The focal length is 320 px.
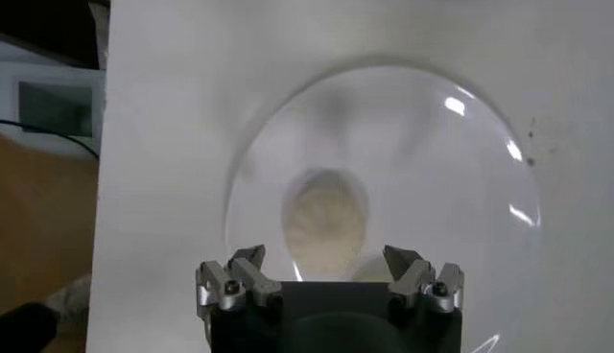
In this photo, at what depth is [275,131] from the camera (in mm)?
296

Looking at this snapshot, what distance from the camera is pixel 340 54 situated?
315 mm

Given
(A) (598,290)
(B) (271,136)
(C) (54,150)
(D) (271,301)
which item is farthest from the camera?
(C) (54,150)

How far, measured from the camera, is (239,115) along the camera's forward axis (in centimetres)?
30.8

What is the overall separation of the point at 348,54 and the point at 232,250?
226 millimetres

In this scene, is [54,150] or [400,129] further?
[54,150]

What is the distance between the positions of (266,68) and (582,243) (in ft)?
1.28

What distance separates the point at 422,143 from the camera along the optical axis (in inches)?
12.56

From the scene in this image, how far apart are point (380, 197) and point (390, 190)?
0.042 ft

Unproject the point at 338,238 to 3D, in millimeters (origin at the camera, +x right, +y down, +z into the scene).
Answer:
(28, 61, 316)

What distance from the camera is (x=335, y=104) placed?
30.0 centimetres

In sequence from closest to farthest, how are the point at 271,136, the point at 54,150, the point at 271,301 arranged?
1. the point at 271,301
2. the point at 271,136
3. the point at 54,150

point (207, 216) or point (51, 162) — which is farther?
point (51, 162)

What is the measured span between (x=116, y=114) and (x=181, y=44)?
0.09 m

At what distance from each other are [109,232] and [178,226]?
64mm

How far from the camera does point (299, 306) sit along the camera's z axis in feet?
0.47

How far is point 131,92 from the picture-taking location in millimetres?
299

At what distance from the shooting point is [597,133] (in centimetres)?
34.3

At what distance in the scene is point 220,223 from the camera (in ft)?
1.01

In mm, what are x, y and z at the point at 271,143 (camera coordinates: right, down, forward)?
(-37, -33, 297)

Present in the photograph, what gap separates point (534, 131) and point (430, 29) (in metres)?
0.16

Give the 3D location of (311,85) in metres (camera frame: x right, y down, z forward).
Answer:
(0.001, -0.092, 0.313)

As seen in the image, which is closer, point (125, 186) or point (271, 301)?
point (271, 301)
